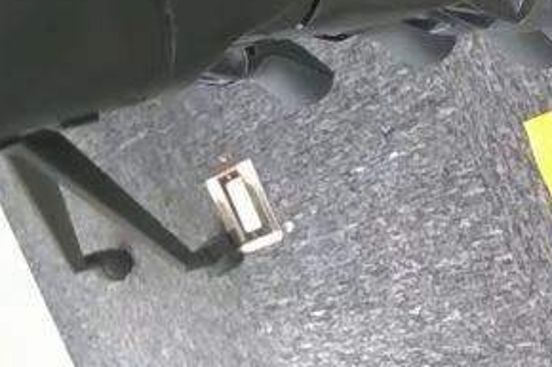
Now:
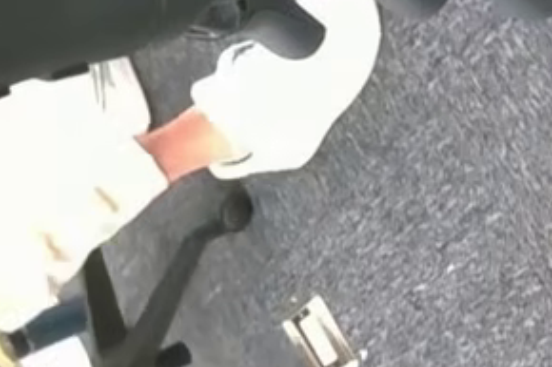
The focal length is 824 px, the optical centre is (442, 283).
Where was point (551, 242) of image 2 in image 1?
[502, 147]
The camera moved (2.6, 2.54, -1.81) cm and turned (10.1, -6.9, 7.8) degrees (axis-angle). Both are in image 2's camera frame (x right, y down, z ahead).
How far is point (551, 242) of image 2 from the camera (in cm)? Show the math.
Match in image 1: (502, 147)
Lens distortion: small
With the camera's turn undone = (502, 147) rotated by (-10.1, 6.9, -7.8) degrees = (592, 279)
Disparity in x = 592 - 551 = 41 px
Pixels from centre = 592 - 442 = 150 px
Depth = (focal length * move right - pixels from centre * move ahead) / disparity = (824 * 2.6 - 150 * (-1.81)) / 41 = (2142.4 - (-271.5)) / 41 = 2413.9 / 41 = 58.9 cm
